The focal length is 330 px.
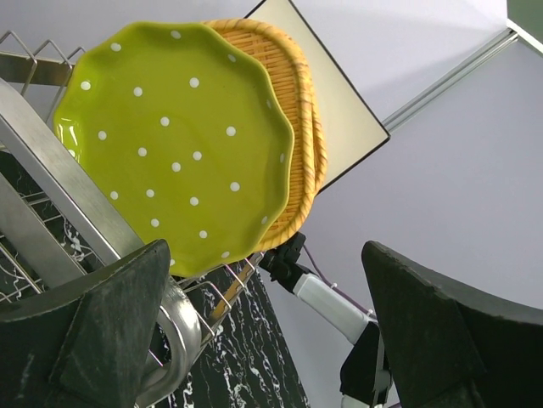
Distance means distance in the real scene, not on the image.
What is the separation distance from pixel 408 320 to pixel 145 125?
24.1 centimetres

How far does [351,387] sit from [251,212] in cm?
44.6

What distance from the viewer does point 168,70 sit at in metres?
0.253

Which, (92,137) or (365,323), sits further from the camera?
(365,323)

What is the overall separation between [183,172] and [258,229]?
0.254ft

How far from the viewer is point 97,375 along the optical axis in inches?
3.38

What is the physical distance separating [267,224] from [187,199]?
72 mm

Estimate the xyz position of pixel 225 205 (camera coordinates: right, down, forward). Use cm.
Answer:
(-3.8, -0.1, 26.8)

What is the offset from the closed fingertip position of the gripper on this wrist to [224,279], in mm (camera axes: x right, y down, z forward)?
(-130, 177, 751)

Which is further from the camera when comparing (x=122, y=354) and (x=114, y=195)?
(x=114, y=195)

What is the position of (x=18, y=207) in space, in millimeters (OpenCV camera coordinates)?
(-141, 0, 181)

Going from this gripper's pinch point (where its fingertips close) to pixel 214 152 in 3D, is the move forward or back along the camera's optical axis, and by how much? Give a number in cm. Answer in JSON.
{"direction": "forward", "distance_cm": 11.3}

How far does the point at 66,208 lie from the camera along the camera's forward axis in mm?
148

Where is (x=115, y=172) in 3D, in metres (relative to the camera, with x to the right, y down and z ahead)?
(-0.133, -0.029, 0.278)

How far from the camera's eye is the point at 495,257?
2.483ft

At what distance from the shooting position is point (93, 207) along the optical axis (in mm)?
154

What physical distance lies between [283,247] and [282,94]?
51.9 centimetres

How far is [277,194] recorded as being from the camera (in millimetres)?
252

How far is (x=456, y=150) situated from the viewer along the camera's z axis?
0.859 meters

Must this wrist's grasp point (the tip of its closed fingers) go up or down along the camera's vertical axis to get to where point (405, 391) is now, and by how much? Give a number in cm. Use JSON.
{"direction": "down", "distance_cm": 3.9}

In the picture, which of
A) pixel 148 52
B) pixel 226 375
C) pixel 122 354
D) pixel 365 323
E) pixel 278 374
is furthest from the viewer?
pixel 278 374

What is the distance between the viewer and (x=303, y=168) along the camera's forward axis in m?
0.287

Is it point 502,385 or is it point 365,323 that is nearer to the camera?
point 502,385

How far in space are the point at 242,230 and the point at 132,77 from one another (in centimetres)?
14.8

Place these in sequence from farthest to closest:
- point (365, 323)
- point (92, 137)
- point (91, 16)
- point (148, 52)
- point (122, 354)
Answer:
1. point (365, 323)
2. point (91, 16)
3. point (92, 137)
4. point (148, 52)
5. point (122, 354)

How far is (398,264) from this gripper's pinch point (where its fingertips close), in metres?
0.058

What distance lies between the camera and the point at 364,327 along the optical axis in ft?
1.960
